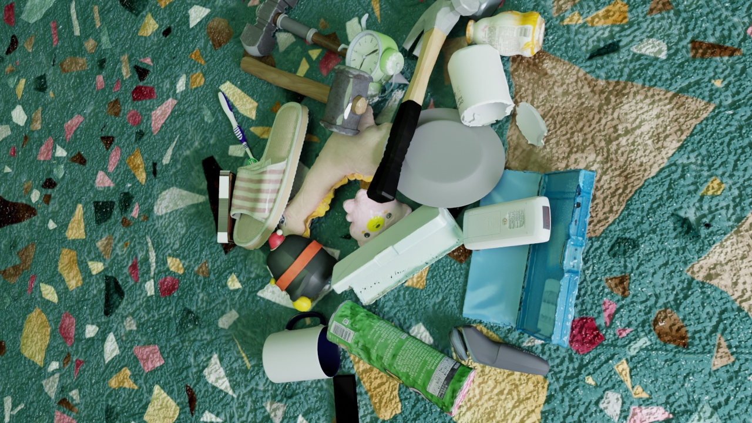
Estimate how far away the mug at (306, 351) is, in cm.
85.8
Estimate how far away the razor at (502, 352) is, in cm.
75.8
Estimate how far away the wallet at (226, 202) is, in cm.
93.9
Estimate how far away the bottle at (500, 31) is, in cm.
79.1
